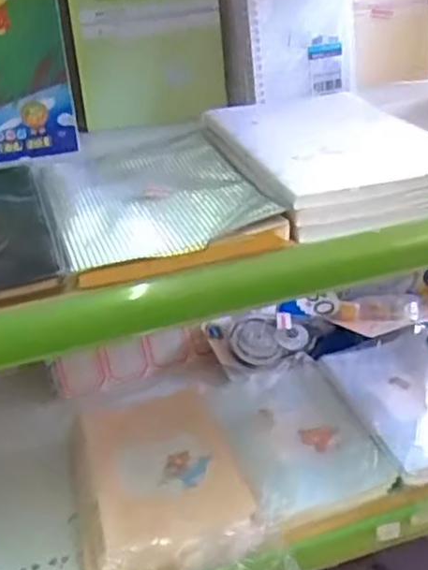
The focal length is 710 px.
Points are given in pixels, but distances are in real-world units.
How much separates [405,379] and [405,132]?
11.07 inches

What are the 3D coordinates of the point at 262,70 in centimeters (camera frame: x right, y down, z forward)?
(4.8, -21.2, 69.3)

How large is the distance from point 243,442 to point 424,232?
29.7 cm

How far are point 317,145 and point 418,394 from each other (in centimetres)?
30.0

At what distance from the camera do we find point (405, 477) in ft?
2.105

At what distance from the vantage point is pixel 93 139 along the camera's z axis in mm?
678

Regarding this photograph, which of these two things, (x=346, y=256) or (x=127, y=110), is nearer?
(x=346, y=256)

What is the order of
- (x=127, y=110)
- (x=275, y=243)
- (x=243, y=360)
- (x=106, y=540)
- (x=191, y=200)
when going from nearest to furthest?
1. (x=275, y=243)
2. (x=191, y=200)
3. (x=106, y=540)
4. (x=127, y=110)
5. (x=243, y=360)

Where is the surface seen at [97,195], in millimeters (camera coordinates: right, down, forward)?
(-88, -68, 535)

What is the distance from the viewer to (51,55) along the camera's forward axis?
64.3 cm

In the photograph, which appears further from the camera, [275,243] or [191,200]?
[191,200]

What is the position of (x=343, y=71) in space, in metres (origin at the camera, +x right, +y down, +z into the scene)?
(0.133, -0.220, 0.726)

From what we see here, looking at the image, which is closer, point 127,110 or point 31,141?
point 31,141

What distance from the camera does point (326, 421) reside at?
0.717m

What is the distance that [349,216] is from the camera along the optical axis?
1.559 feet

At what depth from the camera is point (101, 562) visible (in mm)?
572

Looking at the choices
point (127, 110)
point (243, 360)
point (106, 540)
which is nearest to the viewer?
point (106, 540)

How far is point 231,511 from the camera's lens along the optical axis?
597mm

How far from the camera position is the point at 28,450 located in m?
0.723

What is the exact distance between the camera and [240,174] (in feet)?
1.761

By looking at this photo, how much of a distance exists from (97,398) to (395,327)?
0.345 meters

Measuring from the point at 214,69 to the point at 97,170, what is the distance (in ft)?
0.736

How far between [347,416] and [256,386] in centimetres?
10.6
